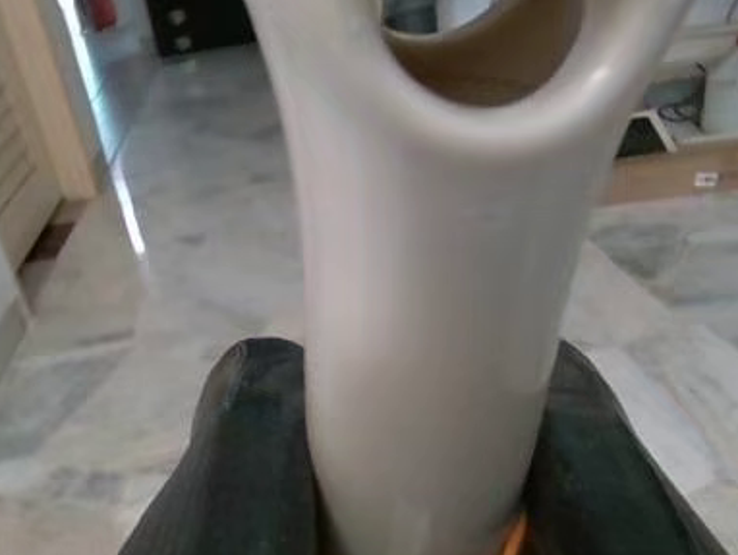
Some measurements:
<question>Which is farther away in this picture, the spot at <466, 439> or the spot at <733, 420>?
1: the spot at <466, 439>
2: the spot at <733, 420></question>
<answer>2</answer>
<question>Of the two, the spot at <82, 476> and the spot at <395, 554>, which one is farther back?
1: the spot at <395, 554>
2: the spot at <82, 476></question>
<answer>2</answer>
<question>Need depth of the spot at <733, 465> from the camera.
1: 0.264 meters
2: 0.130 meters
3: 1.090 meters
4: 0.537 meters</question>
<answer>3</answer>
<question>Say whether the spot at <348, 525> is located less than 0.04 meters from the camera that shot this.
1: No
2: Yes</question>
<answer>1</answer>
<question>I want to know how far the spot at <356, 439> is from the camera.
1: 0.031 meters
2: 0.263 meters
3: 0.063 meters
4: 0.129 meters</question>
<answer>3</answer>
<question>Straight-line distance, the spot at <82, 476> to the spot at <466, 439>?
1: 0.740 meters
2: 1.249 meters
3: 2.108 meters</question>
<answer>2</answer>
